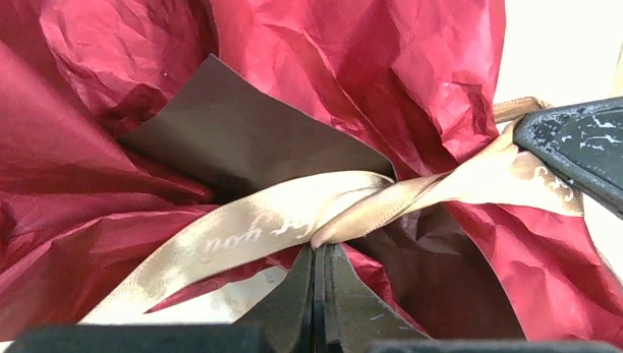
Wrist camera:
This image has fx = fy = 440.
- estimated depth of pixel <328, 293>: 10 centimetres
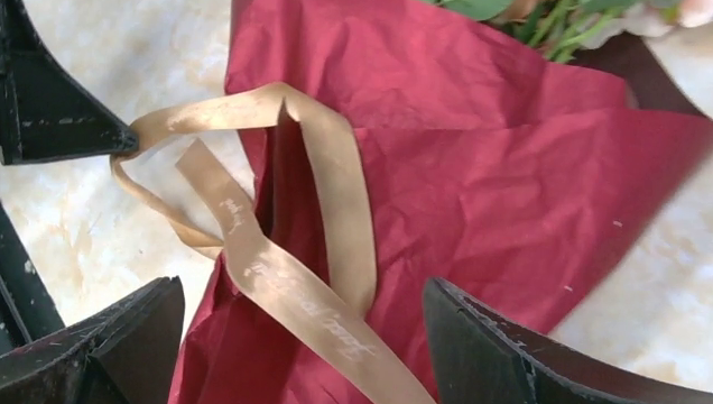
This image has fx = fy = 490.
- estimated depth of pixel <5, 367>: 7 centimetres
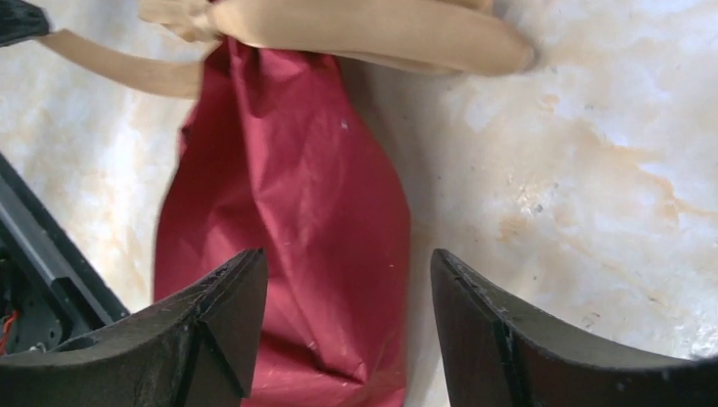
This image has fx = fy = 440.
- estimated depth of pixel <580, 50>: 19 centimetres
